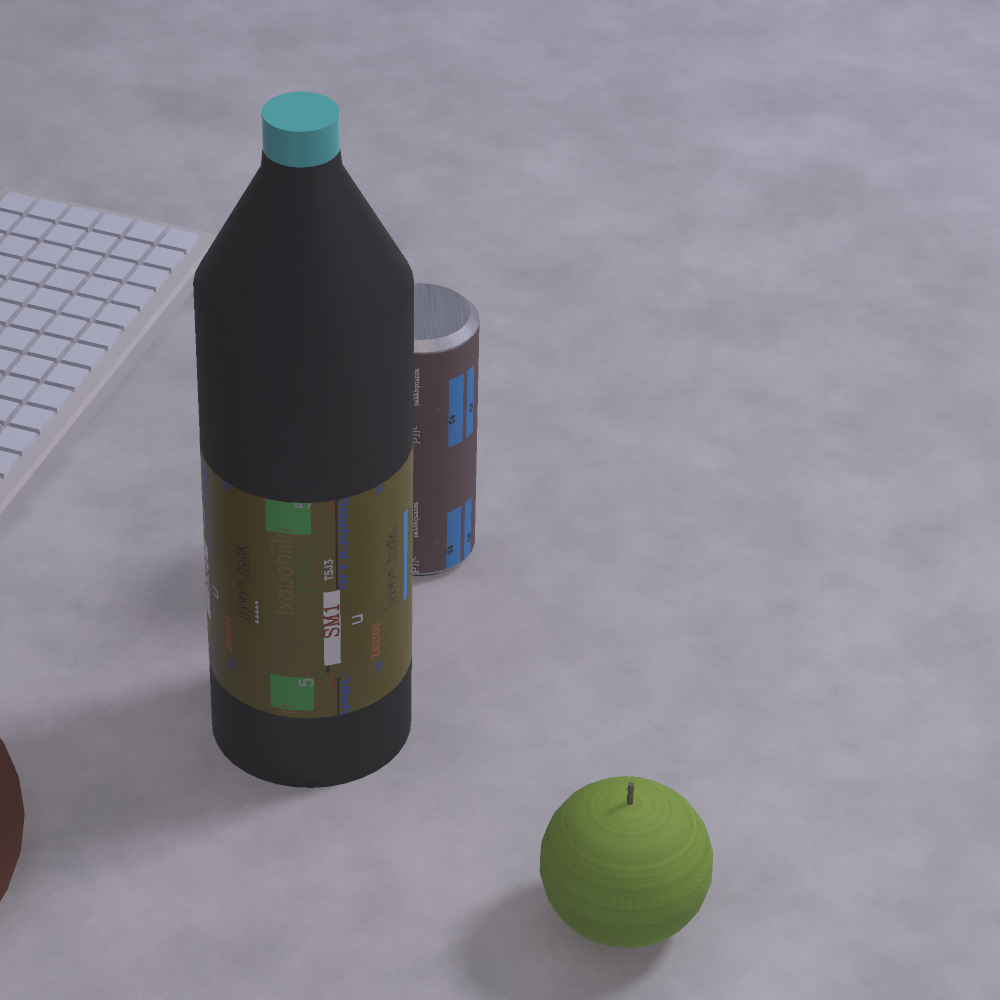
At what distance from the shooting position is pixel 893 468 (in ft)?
5.29

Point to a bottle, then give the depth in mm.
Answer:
[306, 464], 1315 mm

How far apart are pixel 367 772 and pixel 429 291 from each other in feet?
0.73

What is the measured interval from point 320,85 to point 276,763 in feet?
1.94

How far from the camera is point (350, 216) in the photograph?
4.203 feet

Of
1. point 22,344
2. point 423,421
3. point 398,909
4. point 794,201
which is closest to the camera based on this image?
point 398,909

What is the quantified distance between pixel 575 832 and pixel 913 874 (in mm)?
161

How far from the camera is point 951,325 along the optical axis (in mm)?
1712

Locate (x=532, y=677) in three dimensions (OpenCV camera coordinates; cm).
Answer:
(1.5, 8.0, 148.3)

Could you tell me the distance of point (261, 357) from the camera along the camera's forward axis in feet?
4.22

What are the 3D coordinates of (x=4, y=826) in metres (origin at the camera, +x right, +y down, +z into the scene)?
(-0.206, 0.136, 1.374)

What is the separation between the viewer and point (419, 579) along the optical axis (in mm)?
1537

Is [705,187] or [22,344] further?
[705,187]

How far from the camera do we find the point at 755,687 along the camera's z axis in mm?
1480

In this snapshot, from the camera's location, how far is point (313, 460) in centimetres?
131.5

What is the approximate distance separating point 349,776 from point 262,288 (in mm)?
249

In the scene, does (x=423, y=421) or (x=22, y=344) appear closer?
(x=423, y=421)

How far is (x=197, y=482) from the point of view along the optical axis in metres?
1.59
